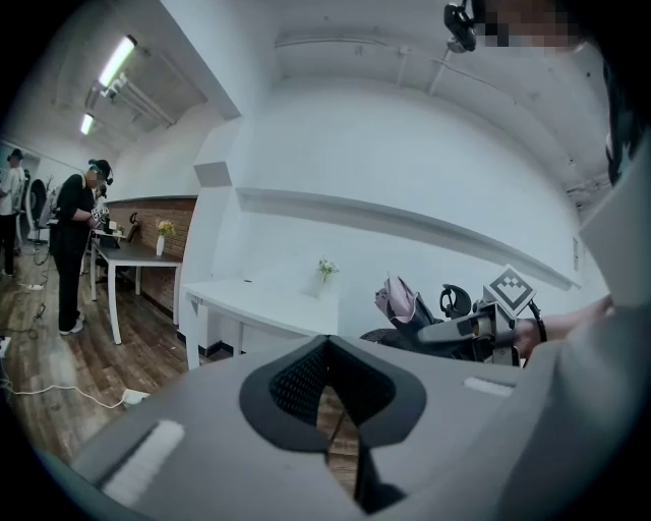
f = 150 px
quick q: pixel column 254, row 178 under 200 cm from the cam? Yes
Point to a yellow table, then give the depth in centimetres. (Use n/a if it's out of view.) n/a
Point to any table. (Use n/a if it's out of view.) column 253, row 298
